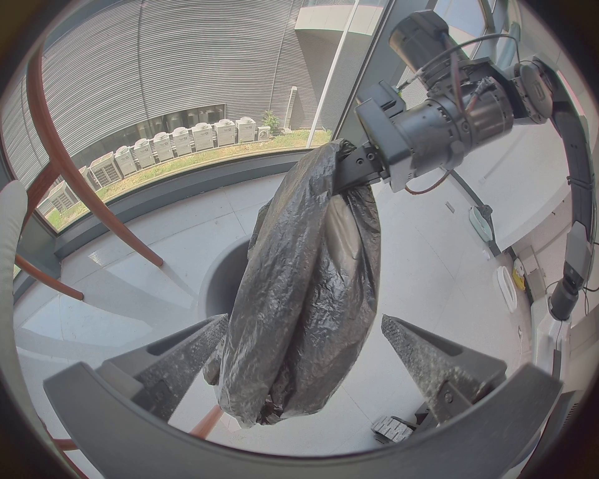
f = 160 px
> From the camera, how far is the spot at 373,373 in centimeters? Round it. Answer in JSON.
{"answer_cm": 37}
> How far does the spot at 373,373 sit from the spot at 443,312 in centimeters? Round it. Answer in JSON.
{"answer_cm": 46}
> farther from camera: the spot at 173,263 than the spot at 443,312? Answer in JSON.
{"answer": false}
> Is it the spot at 195,209 or the spot at 202,297 that's farther from the camera? Answer in JSON.
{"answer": "spot at 195,209"}
> How far away from the viewer does the spot at 436,279 sit in centimeters? Round it. Answer in JSON.
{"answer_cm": 63}
